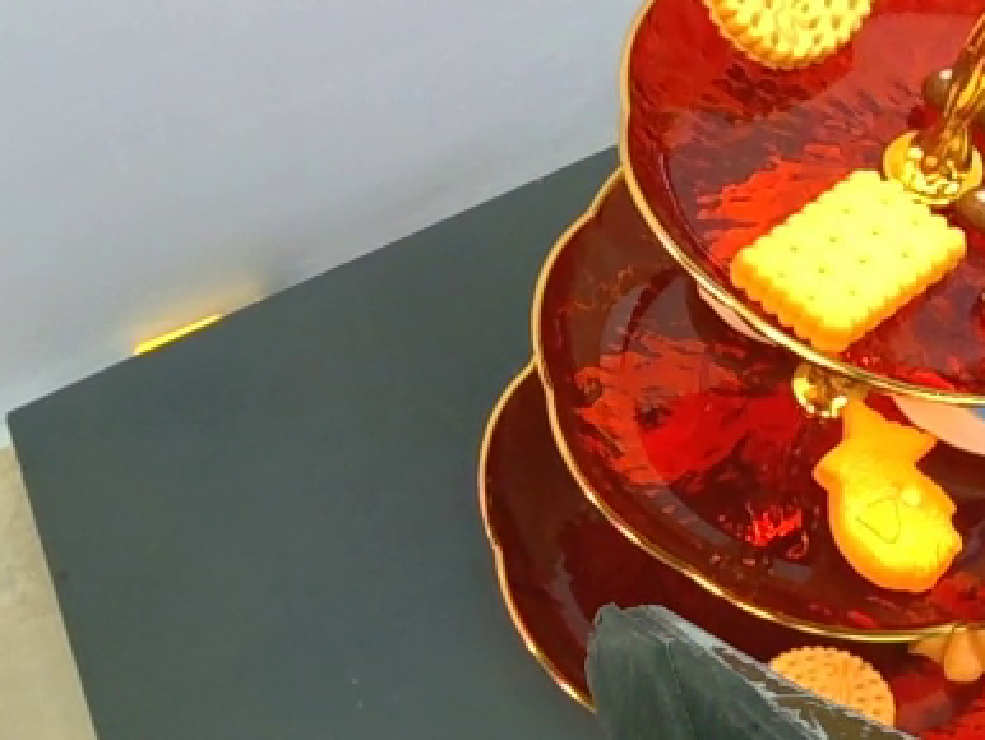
Suppose the orange pastry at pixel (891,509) gets nudged to the right in the picture; would it end up more centred?
A. yes B. no
B
If the items were listed from top to bottom as they appear in the image, would the orange pastry come before the gold handle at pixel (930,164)?
A. no B. yes
A
Suppose two copies of the gold handle slid sideways at the same speed in opposite directions. Which way, left or right, is the one that exits the photo last going?
A. right B. left
B
